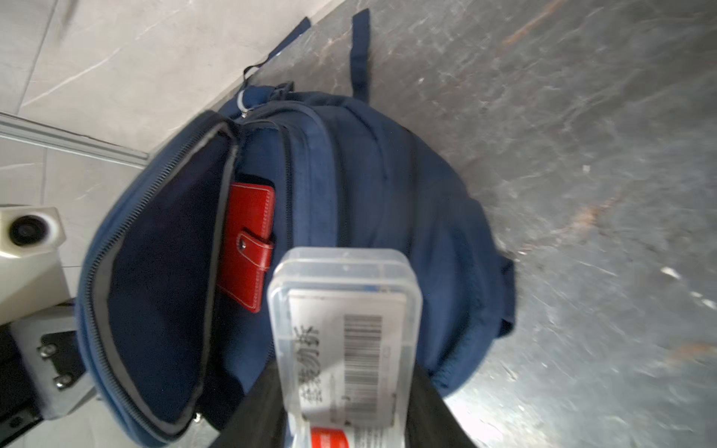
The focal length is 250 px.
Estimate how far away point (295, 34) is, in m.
0.411
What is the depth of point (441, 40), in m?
0.280
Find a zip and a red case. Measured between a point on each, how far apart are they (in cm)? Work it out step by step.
Zip: at (113, 385), depth ≈ 14.0 cm
Red case: at (247, 248), depth ≈ 22.6 cm
Offset in the image plane ≈ 7.6 cm
Depth offset = 22.6 - 14.0 = 8.6 cm
Distance = sqrt(offset in the image plane^2 + depth offset^2) = sqrt(7.6^2 + 8.6^2) = 11.5 cm
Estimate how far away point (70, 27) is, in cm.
37.3
